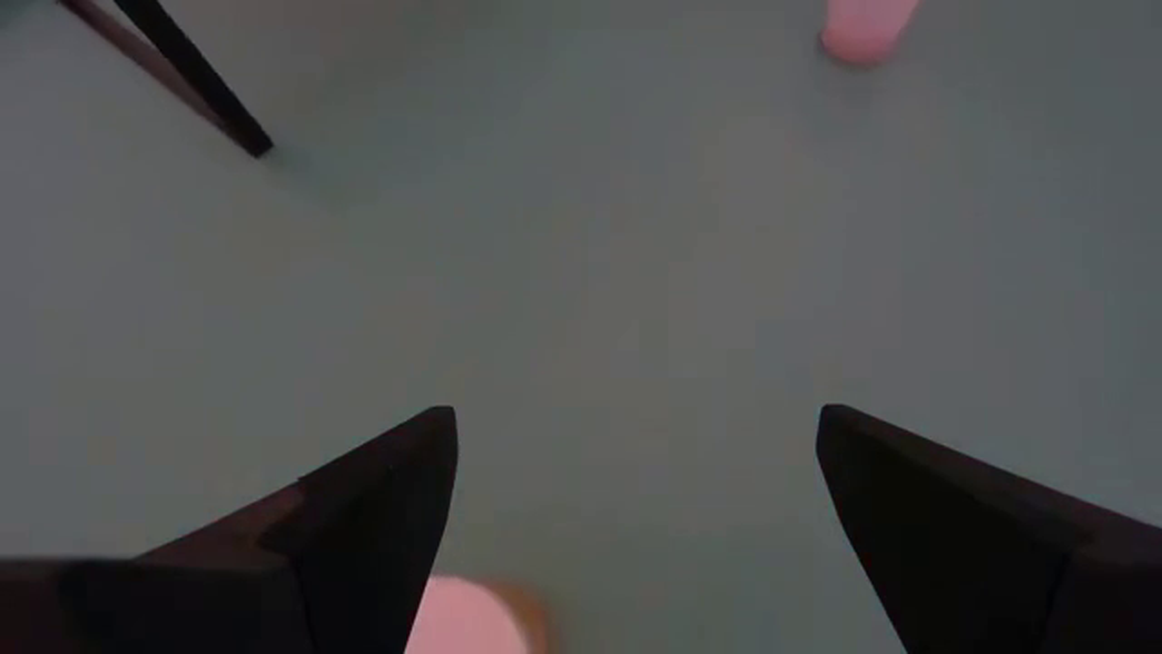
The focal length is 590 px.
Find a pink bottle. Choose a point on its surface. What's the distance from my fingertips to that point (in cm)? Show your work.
Where the fingertips would meet: at (640, 435), depth ≈ 11.0 cm
Pink bottle: at (874, 39), depth ≈ 23.8 cm
Forward = object depth - fingertip depth = 23.8 - 11.0 = 12.8 cm
Right of the fingertips ≈ 10.8 cm
Down from the fingertips ≈ -13.9 cm
Straight-line distance = sqrt(forward^2 + right^2 + down^2) = sqrt(12.8^2 + 10.8^2 + (-13.9)^2) = 21.8 cm
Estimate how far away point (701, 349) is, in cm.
21.2
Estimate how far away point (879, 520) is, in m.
0.087
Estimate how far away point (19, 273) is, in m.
0.234
